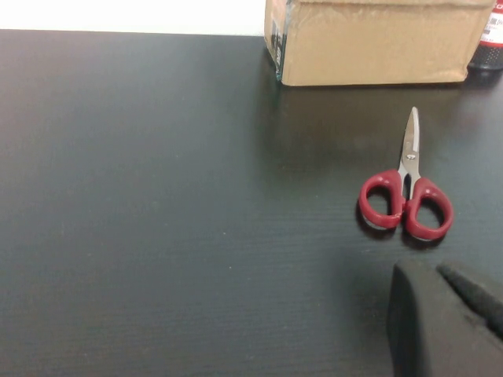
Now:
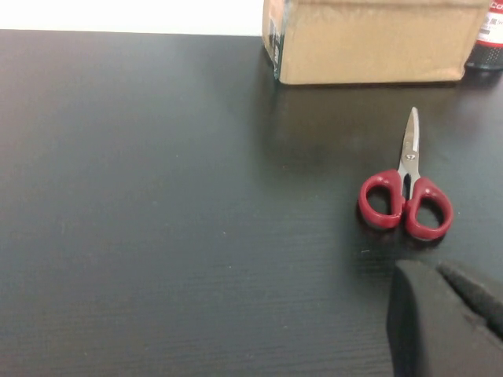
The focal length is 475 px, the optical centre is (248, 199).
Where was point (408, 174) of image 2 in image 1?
[408, 174]
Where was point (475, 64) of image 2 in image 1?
[475, 64]
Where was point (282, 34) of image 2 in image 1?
[284, 36]
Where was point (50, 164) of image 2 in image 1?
[52, 164]
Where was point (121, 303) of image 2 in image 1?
[120, 303]
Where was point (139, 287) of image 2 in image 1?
[138, 287]
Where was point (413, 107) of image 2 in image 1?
[414, 108]
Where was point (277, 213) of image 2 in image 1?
[277, 214]
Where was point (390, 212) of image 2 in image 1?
[390, 212]
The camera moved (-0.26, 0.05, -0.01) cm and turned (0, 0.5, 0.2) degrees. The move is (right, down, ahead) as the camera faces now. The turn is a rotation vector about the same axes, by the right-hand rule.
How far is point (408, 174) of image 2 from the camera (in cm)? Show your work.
In image 1: (408, 174)
Lens distortion: small
Corrected for the turn = (408, 174) rotated by (0, -0.5, -0.2) degrees = (403, 174)
Disparity in x = 403 - 408 = -5 px, too small to triangulate
Depth ~ 37.0 cm
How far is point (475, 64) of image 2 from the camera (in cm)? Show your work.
In image 1: (475, 64)
Lens distortion: small
Corrected for the turn = (475, 64) rotated by (0, -0.5, -0.2) degrees = (469, 64)
Disparity in x = 469 - 475 = -6 px, too small to triangulate
Depth ~ 53.9 cm
